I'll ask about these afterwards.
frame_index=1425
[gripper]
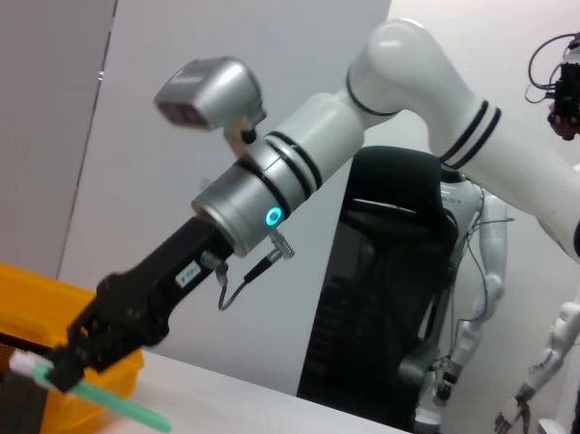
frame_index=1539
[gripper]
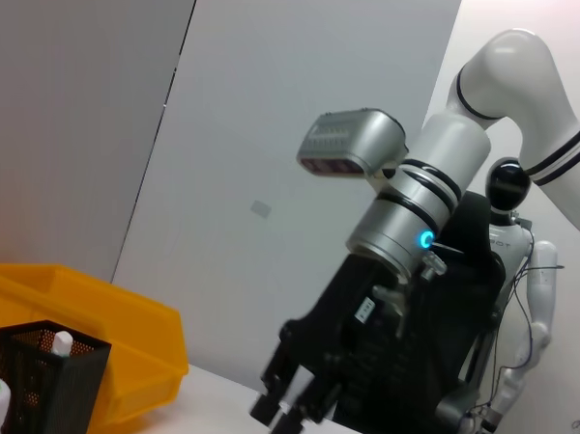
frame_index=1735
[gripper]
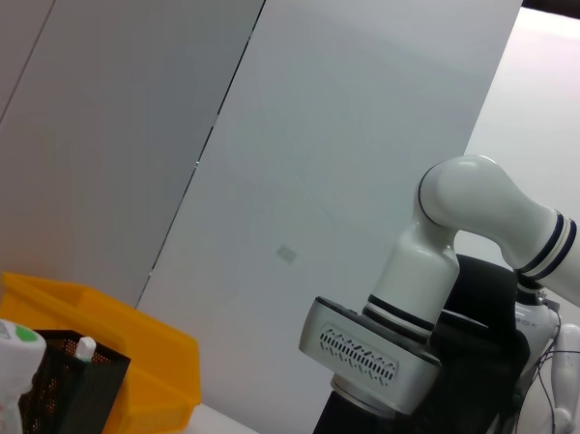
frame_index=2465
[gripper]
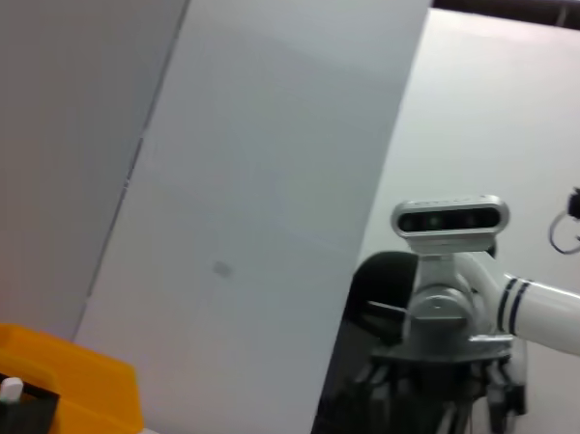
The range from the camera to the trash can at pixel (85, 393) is 67.3 cm.
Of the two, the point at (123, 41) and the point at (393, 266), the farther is the point at (393, 266).
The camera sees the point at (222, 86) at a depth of 97.2 cm.
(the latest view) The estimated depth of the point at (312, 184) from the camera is 93.6 cm.
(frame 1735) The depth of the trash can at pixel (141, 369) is 69.1 cm.
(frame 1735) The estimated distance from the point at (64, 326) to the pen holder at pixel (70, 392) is 14.3 cm.
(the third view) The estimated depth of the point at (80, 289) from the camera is 73.7 cm.
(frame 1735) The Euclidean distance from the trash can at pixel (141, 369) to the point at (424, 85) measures 59.2 cm.
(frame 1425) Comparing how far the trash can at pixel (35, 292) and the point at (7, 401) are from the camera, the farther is the trash can at pixel (35, 292).
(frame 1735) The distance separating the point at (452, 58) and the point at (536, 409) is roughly 180.7 cm.
